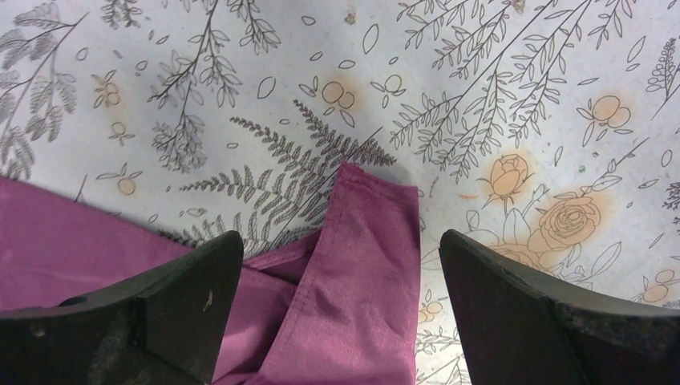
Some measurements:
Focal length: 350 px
### the depth at pixel x=519, y=183, in inches? No need to be exact. Leave out the unit.
6

### Guess how far pixel x=256, y=193 is from the lens. Measure in inches. No need to be exact. Leave out the unit.
6

### distance camera the napkin seen at x=361, y=281
Measure in inches. No need to be exact. Leave out the unit.
6

